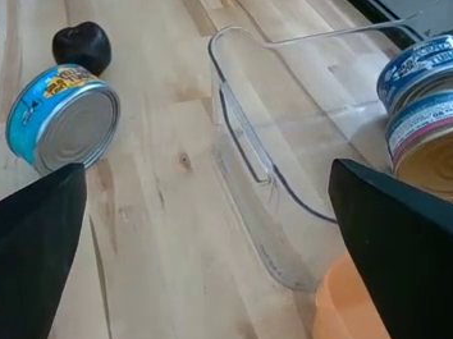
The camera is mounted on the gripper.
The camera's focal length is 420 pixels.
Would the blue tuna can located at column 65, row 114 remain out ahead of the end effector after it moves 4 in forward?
Yes

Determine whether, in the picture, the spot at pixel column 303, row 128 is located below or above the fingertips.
Above

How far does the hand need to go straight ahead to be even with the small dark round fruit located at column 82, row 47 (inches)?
11.3 in

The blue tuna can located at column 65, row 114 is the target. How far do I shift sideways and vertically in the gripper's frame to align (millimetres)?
88 mm left / 46 mm down

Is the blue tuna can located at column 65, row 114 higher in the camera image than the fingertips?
Yes

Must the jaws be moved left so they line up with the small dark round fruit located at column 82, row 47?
Yes

